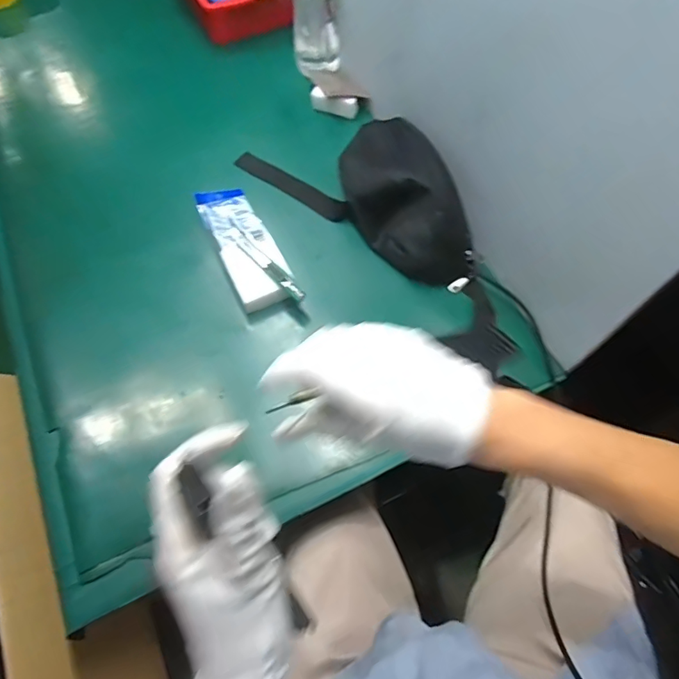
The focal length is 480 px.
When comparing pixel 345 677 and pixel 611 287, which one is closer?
pixel 345 677

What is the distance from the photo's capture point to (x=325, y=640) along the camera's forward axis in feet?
1.490

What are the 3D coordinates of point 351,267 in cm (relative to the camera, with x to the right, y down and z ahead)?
(1.8, -10.4, 69.3)

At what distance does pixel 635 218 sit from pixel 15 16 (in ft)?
4.013

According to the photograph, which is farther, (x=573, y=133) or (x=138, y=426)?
(x=138, y=426)

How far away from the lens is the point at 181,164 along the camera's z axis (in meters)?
0.849

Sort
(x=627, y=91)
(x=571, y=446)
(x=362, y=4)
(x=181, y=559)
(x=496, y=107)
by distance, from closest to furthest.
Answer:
1. (x=181, y=559)
2. (x=571, y=446)
3. (x=627, y=91)
4. (x=496, y=107)
5. (x=362, y=4)

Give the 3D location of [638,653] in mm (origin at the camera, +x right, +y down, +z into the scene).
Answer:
(304, 319, 488)

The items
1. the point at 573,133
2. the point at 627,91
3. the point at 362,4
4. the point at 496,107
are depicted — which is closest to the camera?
the point at 627,91

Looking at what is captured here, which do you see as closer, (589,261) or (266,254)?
(589,261)

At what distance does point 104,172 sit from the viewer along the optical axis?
841 mm

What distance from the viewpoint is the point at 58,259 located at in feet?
2.364

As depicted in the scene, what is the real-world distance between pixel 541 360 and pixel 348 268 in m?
0.287

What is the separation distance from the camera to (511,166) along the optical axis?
0.565 m

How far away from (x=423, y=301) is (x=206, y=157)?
0.472m

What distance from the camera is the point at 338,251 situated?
70.3cm

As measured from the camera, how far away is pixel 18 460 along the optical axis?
2.044 ft

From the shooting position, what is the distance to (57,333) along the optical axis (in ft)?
2.126

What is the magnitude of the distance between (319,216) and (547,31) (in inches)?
14.17

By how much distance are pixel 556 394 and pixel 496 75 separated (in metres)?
0.370

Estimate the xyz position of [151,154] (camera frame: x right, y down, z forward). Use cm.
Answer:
(-33.6, -33.2, 85.9)

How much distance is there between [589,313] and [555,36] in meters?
0.281

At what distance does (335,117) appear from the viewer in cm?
80.4
